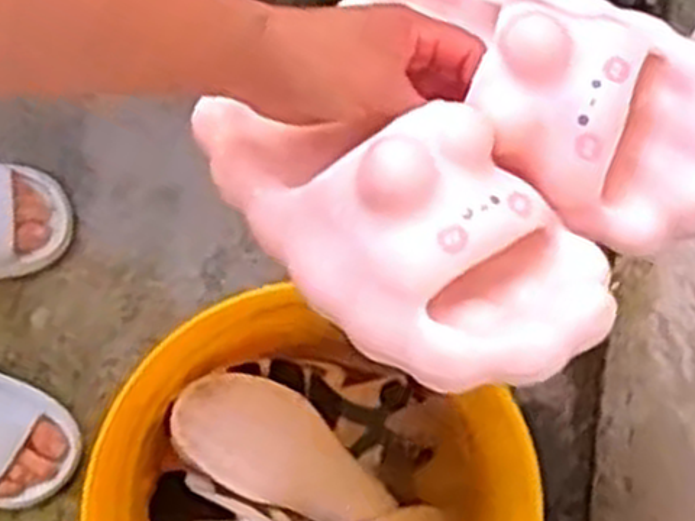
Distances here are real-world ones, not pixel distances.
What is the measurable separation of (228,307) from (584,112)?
35.9 centimetres

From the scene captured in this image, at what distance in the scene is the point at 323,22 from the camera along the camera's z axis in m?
0.54

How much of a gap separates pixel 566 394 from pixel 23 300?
0.55 metres

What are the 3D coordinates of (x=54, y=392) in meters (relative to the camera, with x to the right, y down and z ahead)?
(-0.284, 0.127, 1.155)

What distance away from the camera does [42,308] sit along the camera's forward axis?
3.927 ft

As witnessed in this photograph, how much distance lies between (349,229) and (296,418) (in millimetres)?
442

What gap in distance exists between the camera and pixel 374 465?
3.443 feet

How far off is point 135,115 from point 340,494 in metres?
0.45

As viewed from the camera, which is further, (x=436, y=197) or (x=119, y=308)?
(x=119, y=308)

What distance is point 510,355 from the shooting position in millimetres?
517

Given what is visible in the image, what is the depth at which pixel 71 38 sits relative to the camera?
502 mm

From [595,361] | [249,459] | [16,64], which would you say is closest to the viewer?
[16,64]

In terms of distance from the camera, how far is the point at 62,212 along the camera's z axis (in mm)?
1184

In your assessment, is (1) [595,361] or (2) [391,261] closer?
(2) [391,261]

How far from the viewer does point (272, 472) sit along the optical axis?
0.93 m

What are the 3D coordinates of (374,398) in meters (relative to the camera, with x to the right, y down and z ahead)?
(0.024, 0.122, 1.039)

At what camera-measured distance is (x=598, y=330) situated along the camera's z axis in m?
0.53

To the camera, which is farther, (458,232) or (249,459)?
(249,459)

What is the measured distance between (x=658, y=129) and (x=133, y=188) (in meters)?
0.73

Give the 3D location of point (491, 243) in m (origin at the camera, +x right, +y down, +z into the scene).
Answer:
(0.066, -0.008, 0.528)

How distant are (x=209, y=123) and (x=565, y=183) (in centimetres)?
18.8

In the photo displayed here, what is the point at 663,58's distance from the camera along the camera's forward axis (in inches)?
22.20

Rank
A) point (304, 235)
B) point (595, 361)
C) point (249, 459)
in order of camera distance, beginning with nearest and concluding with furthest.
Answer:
point (304, 235) → point (249, 459) → point (595, 361)
